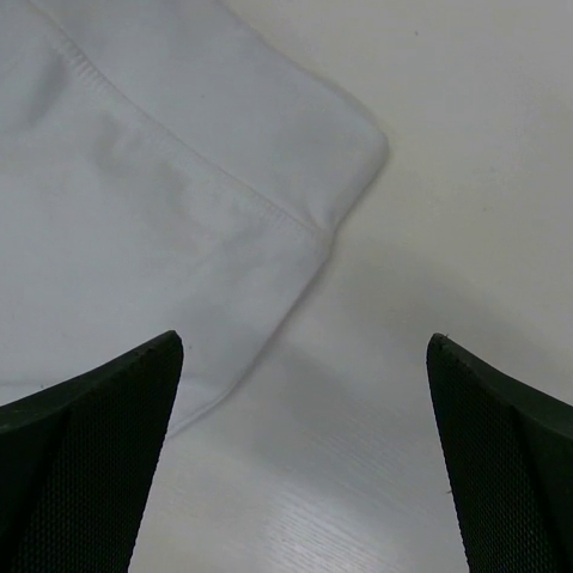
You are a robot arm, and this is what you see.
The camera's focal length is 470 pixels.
**lateral offset of the white fabric seen at (x=145, y=177) from the gripper fingers (m)? Return JSON. Count left as positive.**
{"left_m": 0.085}

**What's the along-axis gap between the gripper tips and the white fabric seen at (x=145, y=177) (m)? Return JSON.**
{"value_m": 0.112}

